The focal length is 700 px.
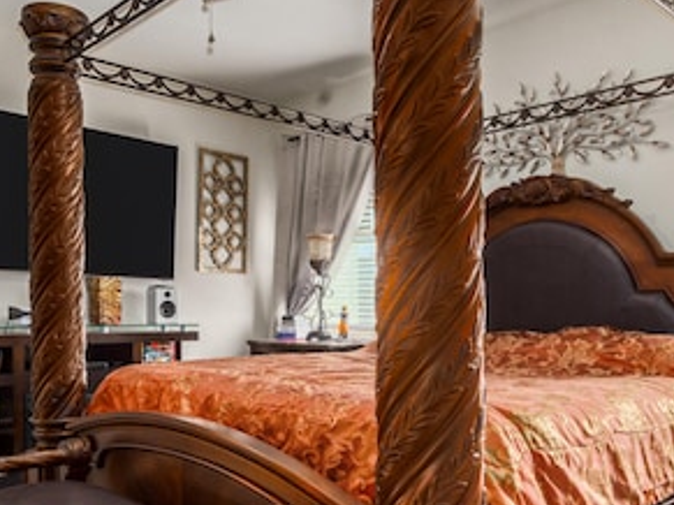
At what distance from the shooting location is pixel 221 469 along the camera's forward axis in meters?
1.91

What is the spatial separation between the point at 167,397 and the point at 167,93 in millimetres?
1401

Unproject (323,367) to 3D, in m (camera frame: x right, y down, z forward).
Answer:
(-0.06, 0.46, 2.80)

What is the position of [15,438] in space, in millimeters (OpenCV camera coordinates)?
(-1830, 1057, 3765)

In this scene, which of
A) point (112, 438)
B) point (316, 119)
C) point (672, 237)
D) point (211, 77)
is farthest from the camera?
point (211, 77)

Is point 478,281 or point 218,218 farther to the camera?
point 218,218

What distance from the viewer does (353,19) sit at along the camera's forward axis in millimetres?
4291

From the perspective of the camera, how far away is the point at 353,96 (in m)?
5.35

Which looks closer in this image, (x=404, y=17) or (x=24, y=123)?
(x=404, y=17)

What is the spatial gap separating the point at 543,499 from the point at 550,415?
257 millimetres

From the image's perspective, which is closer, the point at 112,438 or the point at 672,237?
the point at 112,438

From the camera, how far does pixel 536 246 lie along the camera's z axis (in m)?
3.75

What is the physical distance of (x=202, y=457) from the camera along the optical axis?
198cm

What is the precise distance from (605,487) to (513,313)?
1912mm

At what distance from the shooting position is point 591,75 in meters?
3.98

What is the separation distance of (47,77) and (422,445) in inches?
80.6

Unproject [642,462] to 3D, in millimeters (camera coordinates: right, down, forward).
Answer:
(870, 609, 2087)

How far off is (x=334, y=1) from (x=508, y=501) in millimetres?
3183

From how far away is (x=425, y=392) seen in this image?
1372 mm

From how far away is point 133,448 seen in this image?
228 centimetres

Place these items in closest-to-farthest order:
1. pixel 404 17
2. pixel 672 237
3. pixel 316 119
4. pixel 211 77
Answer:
pixel 404 17
pixel 672 237
pixel 316 119
pixel 211 77

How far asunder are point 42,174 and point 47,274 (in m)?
0.37

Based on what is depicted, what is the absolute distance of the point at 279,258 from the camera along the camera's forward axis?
5722mm
